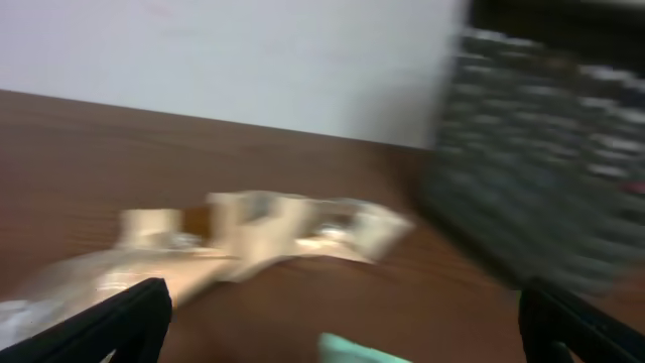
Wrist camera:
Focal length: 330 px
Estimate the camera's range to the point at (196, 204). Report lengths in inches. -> 15.1 inches
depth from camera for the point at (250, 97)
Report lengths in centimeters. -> 58.2 centimeters
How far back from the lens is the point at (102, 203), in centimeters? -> 35.5 centimeters
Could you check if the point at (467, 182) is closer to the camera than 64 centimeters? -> yep
